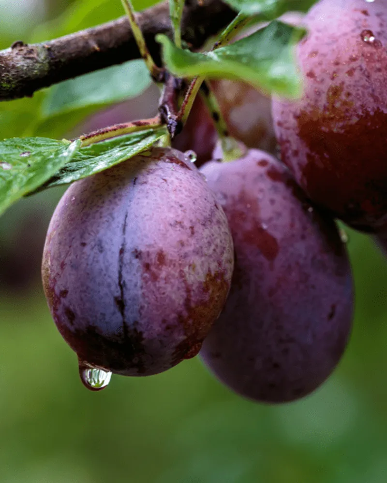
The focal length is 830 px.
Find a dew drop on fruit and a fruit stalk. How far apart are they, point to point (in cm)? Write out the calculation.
Dew drop on fruit: at (94, 377), depth ≈ 15.1 cm
Fruit stalk: at (120, 130), depth ≈ 14.7 cm
Difference across the image ≈ 4.5 cm
Depth difference = 15.1 − 14.7 = 0.4 cm
Distance = √(difference across the image² + depth difference²) = √(4.5² + 0.4²) = 4.5 cm
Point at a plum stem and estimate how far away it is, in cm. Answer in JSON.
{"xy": [201, 79], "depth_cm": 14.2}
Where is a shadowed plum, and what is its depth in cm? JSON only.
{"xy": [277, 285], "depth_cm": 17.1}
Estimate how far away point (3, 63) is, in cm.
15.6
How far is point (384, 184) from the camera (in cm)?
15.6
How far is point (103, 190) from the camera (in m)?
0.14
